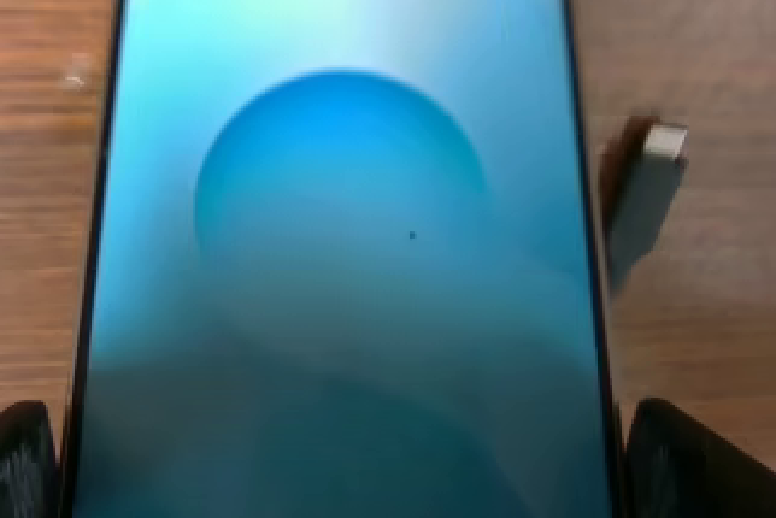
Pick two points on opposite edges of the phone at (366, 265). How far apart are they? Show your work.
Actual size ≈ 5.8 cm
Opposite edges: (92, 244), (611, 284)
Apparent size = √((611 − 92)² + (284 − 244)²) = 521 px
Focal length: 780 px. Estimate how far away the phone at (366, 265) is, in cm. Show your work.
Depth = focal length × actual size ÷ apparent size = 780 × 5.8 ÷ 521 = 8.7 cm
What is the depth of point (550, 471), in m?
0.08
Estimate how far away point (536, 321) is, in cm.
8.5
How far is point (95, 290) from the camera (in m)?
0.09
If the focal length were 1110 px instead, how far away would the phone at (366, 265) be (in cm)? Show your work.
Depth = focal length × actual size ÷ apparent size = 1110 × 5.8 ÷ 521 = 12.4 cm
